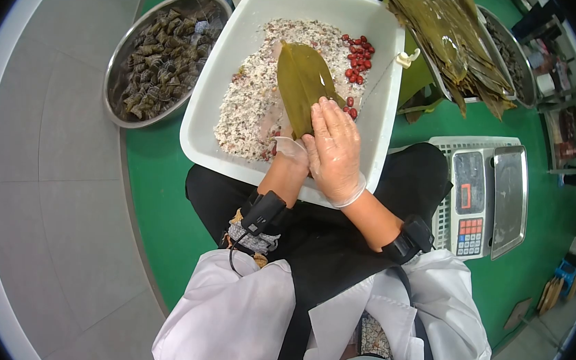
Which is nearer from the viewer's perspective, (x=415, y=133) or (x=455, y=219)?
(x=455, y=219)

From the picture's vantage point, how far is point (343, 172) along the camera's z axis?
0.29 meters

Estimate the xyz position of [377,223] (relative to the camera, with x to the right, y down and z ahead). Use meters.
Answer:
(0.141, 0.069, 0.308)

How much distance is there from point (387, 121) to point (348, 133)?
0.13 metres

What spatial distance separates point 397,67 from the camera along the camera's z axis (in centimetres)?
35.4

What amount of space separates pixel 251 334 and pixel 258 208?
0.560ft

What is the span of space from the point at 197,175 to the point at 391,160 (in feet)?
1.46

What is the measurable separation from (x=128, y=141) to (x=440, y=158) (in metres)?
1.35

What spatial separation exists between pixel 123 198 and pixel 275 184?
101.7 centimetres

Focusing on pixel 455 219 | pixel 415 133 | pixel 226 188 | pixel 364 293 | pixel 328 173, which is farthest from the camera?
pixel 415 133

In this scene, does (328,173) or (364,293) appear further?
(328,173)

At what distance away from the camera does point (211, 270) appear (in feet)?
0.87

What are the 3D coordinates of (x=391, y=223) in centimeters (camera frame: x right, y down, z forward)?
(16.7, 6.9, 30.8)

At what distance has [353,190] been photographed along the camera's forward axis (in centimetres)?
31.1

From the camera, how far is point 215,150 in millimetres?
475

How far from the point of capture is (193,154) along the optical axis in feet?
1.29

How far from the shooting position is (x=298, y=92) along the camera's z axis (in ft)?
0.89

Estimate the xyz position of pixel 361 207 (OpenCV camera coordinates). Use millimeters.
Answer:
(114, 43, 314)

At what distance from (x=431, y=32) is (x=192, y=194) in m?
0.68

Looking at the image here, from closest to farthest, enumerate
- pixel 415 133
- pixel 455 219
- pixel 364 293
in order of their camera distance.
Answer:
pixel 364 293 < pixel 455 219 < pixel 415 133

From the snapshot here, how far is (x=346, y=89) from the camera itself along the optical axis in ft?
1.69

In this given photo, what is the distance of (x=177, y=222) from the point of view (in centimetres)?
94.5

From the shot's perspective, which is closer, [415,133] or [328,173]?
[328,173]
